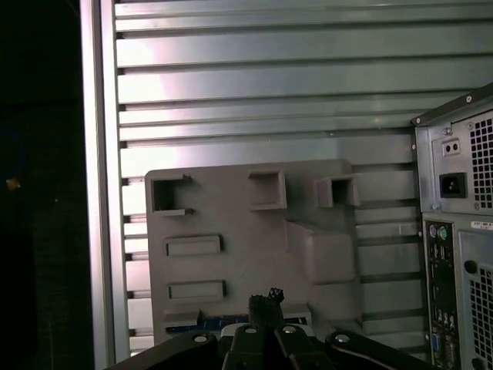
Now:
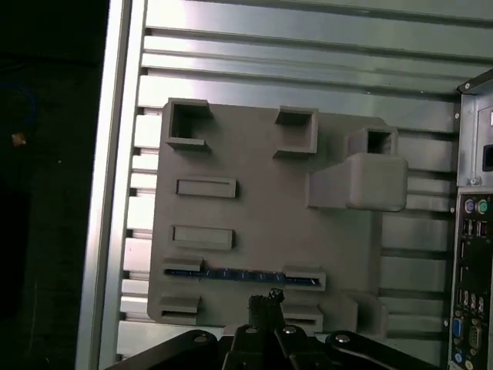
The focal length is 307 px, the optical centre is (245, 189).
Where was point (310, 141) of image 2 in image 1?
[279, 198]
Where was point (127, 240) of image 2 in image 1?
[129, 301]
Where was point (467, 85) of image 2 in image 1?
[418, 120]
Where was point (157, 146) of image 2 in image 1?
[144, 213]
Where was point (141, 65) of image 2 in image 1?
[119, 140]
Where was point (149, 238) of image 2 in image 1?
[149, 297]
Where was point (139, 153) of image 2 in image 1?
[129, 221]
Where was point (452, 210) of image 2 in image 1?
[420, 233]
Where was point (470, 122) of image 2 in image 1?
[426, 152]
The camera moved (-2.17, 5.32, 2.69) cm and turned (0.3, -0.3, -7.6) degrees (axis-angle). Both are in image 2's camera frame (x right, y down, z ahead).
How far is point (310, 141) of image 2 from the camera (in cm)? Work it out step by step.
In image 1: (279, 198)
Lens distortion: small
Without the rotation = (279, 198) rotated by (-0.3, 0.3, 7.6) degrees = (279, 204)
Parallax in y = 204 - 141 = 63 px
Pixels from centre = 204 - 189 = 15 px
Depth = (focal length × move down - pixels from centre × move ahead) / parallax = (307 × 5.32 - 15 × 2.69) / 63 = (1633.24 - 40.35) / 63 = 1592.89 / 63 = 25.3 cm
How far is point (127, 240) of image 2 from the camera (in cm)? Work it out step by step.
In image 1: (129, 301)
Lens distortion: small
Without the rotation = (129, 301) rotated by (-0.3, 0.3, 7.6) degrees = (117, 286)
Parallax in y = 286 - 240 = 46 px
Pixels from centre = 286 - 189 = 97 px
Depth = (focal length × move down - pixels from centre × move ahead) / parallax = (307 × 5.32 - 97 × 2.69) / 46 = (1633.24 - 260.93) / 46 = 1372.31 / 46 = 29.8 cm
